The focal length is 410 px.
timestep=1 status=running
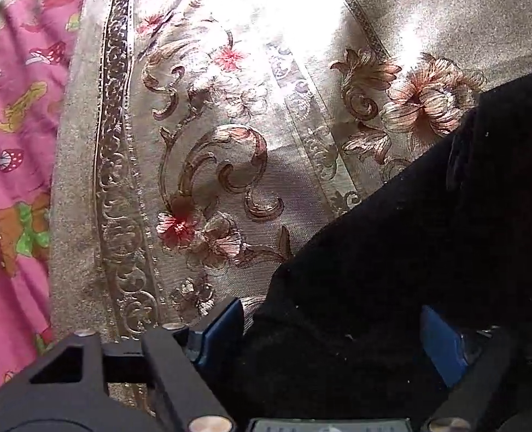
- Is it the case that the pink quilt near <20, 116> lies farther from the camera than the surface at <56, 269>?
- Yes
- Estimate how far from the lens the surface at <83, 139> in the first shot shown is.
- 24.0 cm
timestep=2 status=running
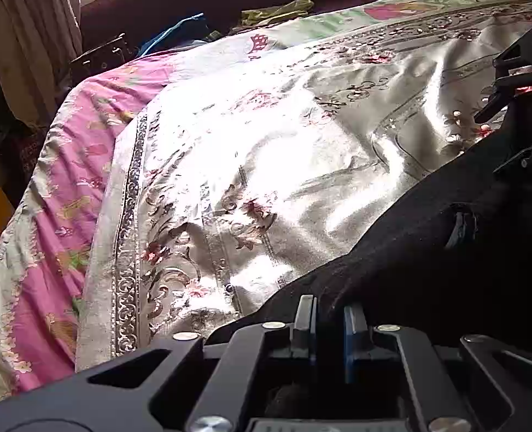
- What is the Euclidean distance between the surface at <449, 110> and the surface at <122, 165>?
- 51.5 cm
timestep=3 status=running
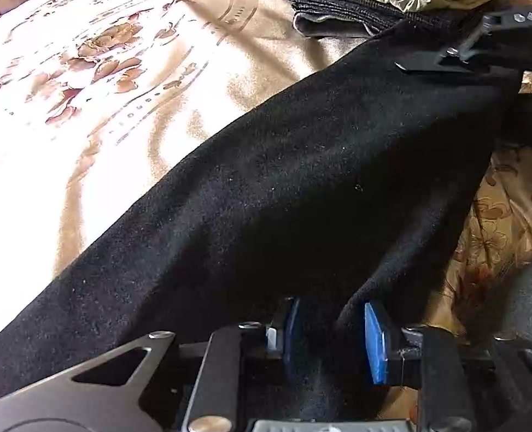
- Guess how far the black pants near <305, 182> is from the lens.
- 18.2 cm
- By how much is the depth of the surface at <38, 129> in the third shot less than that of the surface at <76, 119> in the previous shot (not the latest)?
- 59.5 cm
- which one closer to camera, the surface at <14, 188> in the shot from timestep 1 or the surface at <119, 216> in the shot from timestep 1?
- The surface at <119, 216> in the shot from timestep 1
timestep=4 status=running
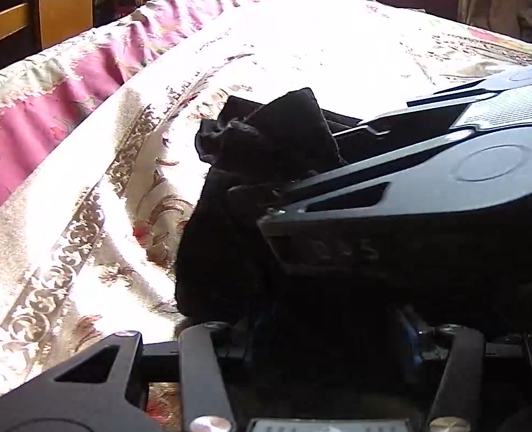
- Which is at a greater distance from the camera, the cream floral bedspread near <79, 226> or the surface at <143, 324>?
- The cream floral bedspread near <79, 226>
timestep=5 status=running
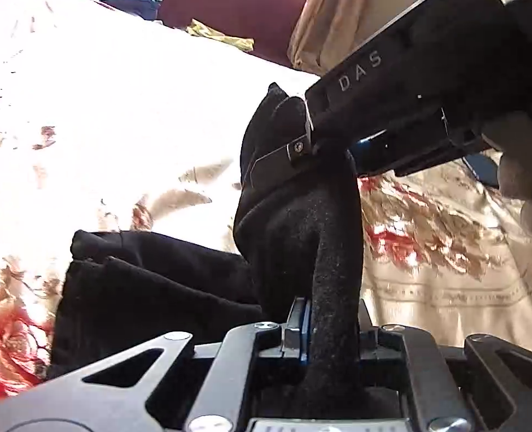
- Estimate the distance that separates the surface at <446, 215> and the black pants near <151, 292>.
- 57.4 cm
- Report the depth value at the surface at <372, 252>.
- 48.8 cm
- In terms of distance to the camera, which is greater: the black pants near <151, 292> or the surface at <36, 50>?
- The surface at <36, 50>
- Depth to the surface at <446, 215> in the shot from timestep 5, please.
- 66.9 cm
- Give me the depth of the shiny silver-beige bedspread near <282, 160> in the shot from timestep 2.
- 50.1 cm
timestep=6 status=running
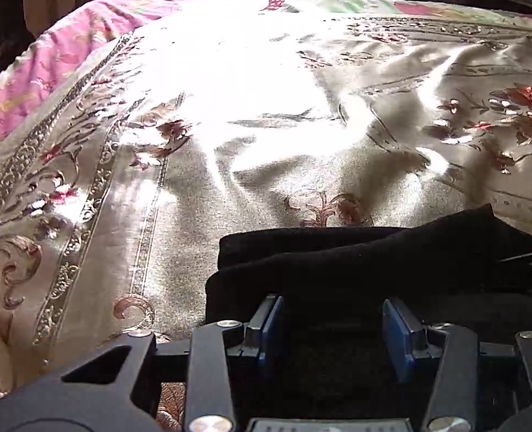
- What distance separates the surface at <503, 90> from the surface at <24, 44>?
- 210.7 cm
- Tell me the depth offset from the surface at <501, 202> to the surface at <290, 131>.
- 7.2 cm
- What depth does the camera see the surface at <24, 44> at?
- 167.6 cm
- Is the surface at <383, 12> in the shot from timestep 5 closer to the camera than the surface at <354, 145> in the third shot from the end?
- No
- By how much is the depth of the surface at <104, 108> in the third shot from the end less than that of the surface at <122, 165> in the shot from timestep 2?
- 28.5 cm
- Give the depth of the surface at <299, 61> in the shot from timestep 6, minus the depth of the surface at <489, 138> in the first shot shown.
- 36.9 cm
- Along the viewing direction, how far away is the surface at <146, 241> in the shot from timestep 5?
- 29.8 cm
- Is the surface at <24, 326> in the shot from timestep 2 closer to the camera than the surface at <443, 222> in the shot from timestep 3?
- No
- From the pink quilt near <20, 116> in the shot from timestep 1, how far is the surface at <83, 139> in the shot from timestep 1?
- 11.9 cm
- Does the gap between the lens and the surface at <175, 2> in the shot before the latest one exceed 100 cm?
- Yes
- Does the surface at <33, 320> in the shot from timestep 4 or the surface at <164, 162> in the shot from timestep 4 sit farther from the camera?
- The surface at <164, 162> in the shot from timestep 4
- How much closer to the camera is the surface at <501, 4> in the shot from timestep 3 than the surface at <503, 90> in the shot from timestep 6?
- 12.5 cm
